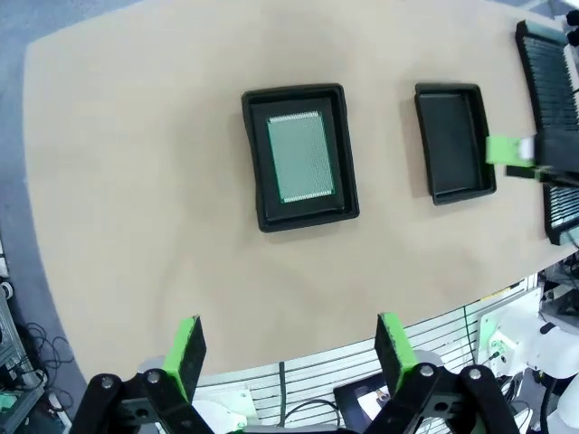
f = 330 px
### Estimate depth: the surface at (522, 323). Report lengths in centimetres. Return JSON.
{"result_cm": 64.9}

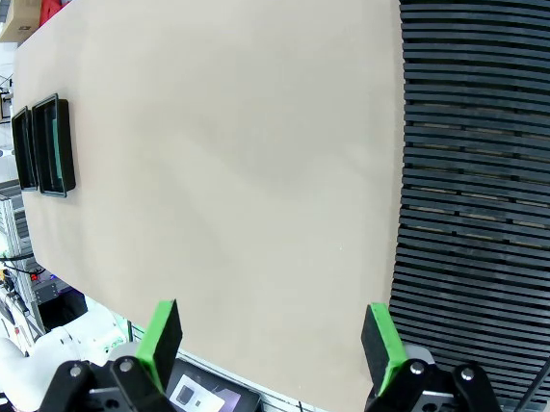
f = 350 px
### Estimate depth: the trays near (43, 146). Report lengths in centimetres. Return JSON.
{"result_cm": 59.5}

